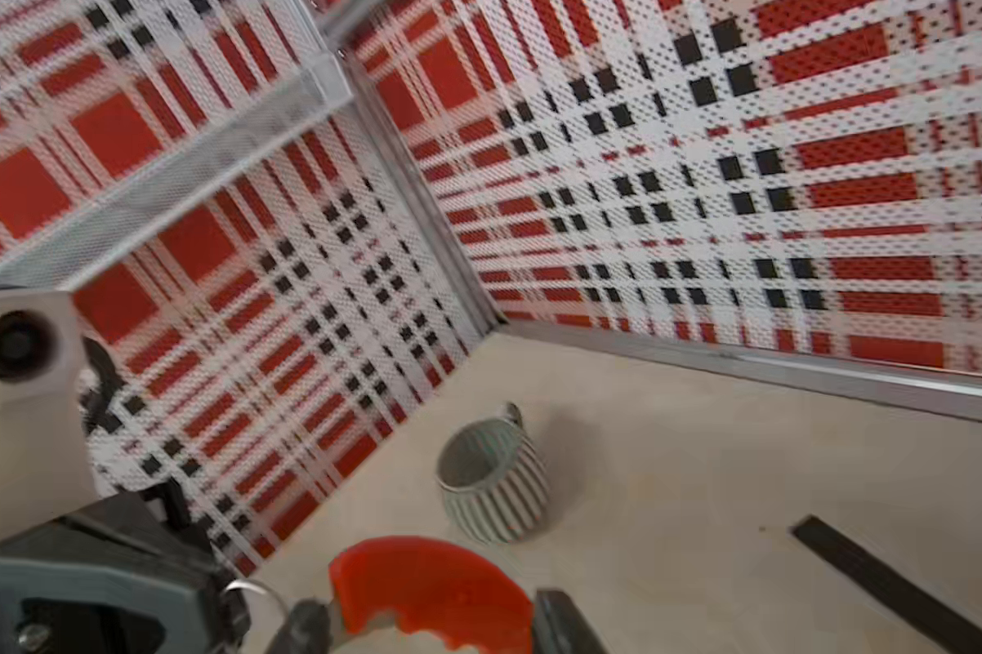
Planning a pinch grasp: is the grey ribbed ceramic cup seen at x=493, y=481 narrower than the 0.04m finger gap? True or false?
false
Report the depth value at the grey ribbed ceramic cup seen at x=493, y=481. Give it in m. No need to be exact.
0.47m
